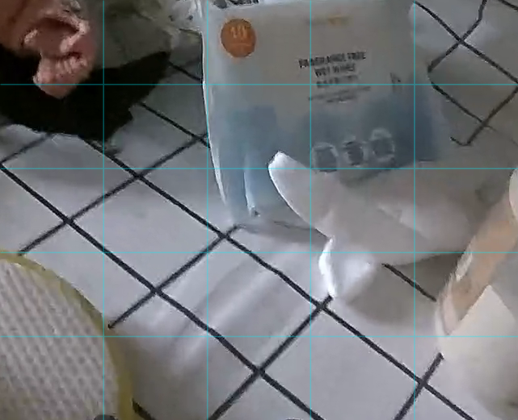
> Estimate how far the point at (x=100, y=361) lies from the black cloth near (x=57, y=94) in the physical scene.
126 mm
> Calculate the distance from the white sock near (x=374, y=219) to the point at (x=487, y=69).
176 mm
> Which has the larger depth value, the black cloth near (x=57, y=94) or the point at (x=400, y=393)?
the black cloth near (x=57, y=94)
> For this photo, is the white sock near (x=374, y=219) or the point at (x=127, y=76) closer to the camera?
the white sock near (x=374, y=219)
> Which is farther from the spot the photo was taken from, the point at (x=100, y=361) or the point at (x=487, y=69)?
the point at (x=487, y=69)
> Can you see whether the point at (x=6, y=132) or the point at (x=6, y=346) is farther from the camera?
the point at (x=6, y=132)
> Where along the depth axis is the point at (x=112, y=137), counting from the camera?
266 mm
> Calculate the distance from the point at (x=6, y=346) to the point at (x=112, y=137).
126 mm
